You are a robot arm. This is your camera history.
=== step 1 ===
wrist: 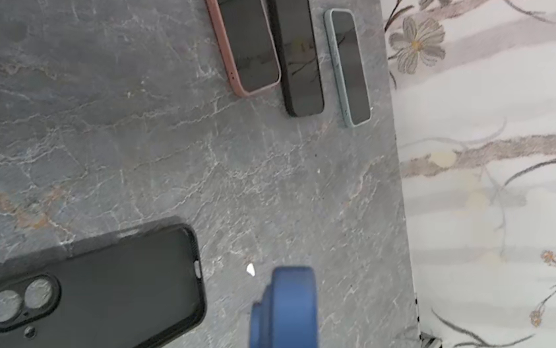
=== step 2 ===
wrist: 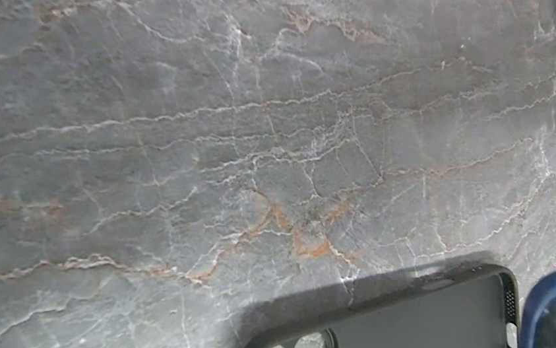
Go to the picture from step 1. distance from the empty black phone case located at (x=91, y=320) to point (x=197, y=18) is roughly 242 mm
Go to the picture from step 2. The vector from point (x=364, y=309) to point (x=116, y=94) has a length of 122 mm.
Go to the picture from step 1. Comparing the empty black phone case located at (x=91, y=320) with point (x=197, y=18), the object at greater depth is point (x=197, y=18).
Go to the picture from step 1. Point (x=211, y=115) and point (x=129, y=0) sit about 107 mm from each other.
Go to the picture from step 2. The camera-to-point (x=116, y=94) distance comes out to 145 mm.
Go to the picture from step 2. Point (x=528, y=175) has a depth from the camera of 235 mm.
